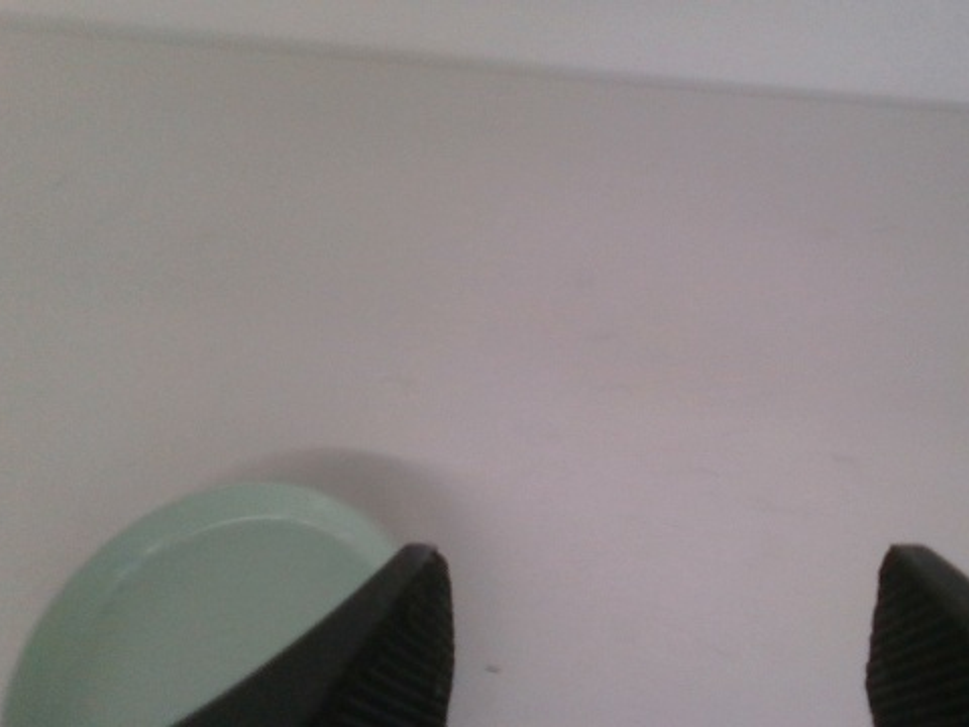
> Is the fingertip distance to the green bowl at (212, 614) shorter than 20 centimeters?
No.
